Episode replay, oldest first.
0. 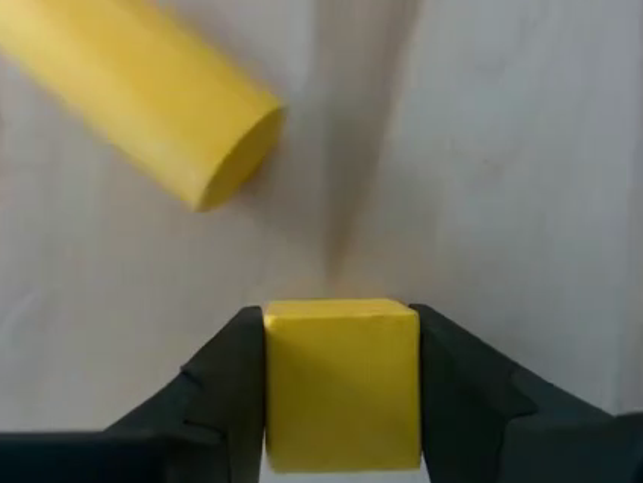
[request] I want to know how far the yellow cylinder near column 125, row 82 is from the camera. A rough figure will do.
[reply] 95mm
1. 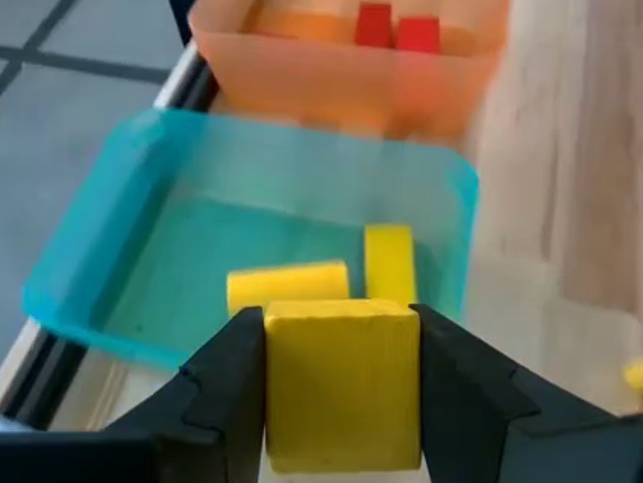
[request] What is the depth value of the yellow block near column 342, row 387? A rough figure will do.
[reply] 90mm
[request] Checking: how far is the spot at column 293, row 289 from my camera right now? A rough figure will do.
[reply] 240mm
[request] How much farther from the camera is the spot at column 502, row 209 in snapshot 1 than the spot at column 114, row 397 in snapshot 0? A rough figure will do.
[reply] 170mm
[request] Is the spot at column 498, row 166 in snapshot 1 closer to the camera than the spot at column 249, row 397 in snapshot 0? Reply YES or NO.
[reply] NO
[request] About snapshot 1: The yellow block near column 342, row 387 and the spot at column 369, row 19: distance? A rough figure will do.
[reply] 318mm
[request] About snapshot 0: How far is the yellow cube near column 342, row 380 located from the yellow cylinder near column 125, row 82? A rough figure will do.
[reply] 71mm
